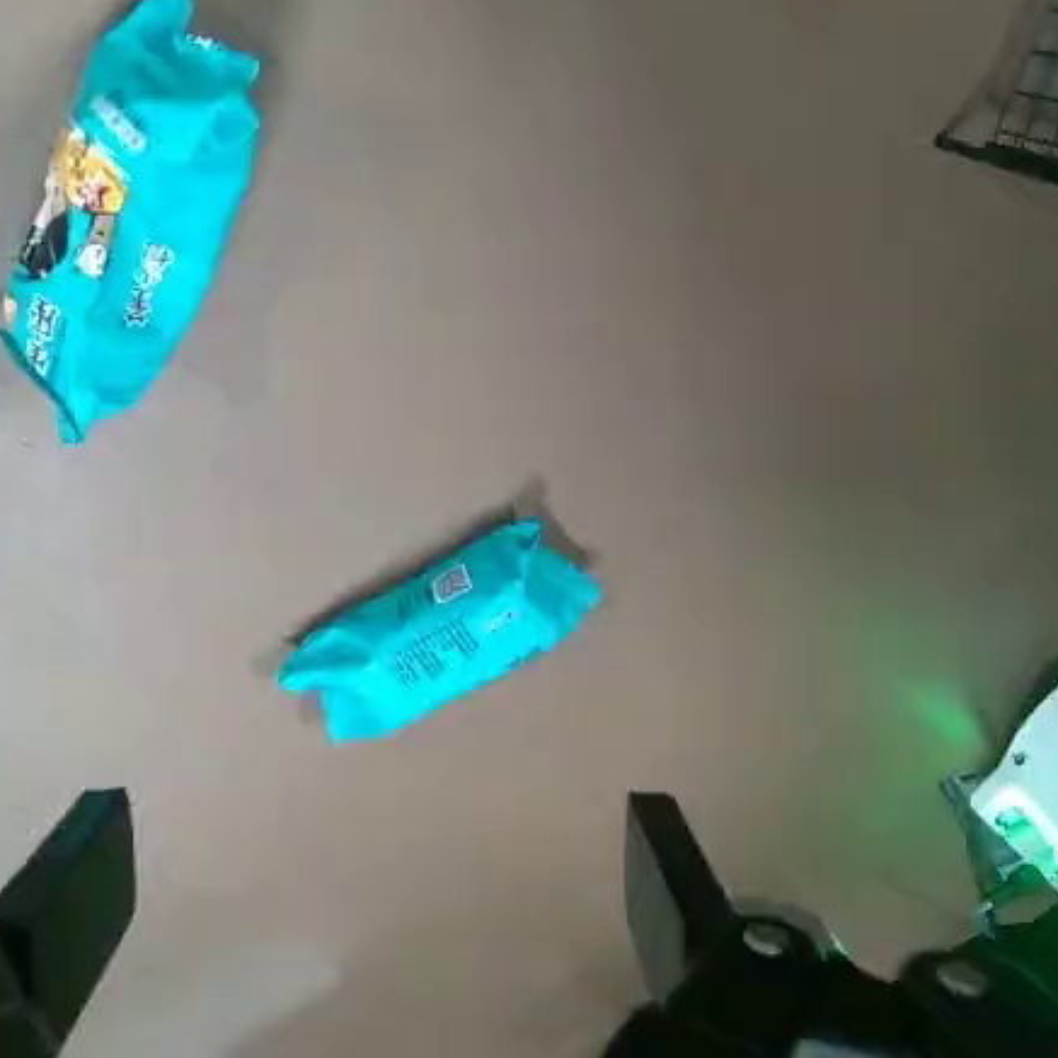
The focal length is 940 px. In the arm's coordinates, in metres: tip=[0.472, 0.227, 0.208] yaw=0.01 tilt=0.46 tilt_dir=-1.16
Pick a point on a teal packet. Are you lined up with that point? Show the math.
Teal packet: at (415, 647)
Where the gripper would land: (303, 348)
Gap right in the picture ~ 0.032 m
Gap up in the picture ~ -0.116 m
Picture right, in the arm's axes = (cos(yaw), sin(yaw)) = (cos(0.01), sin(0.01)) = (1.000, 0.010)
Picture up, in the arm's axes = (-sin(yaw), cos(yaw)) = (-0.010, 1.000)
Move = gap right * picture right + gap up * picture up = 0.032 * (1.000, 0.010) + (-0.116) * (-0.010, 1.000) = (0.033, -0.116) m
Target = tip + move = (0.472, 0.227) + (0.033, -0.116) = (0.505, 0.111) m
Distance to move = sqrt(0.033**2 + (-0.116)**2) = 0.121 m
Lined up (within 0.02 m)? 0.121 >= 0.02, so no
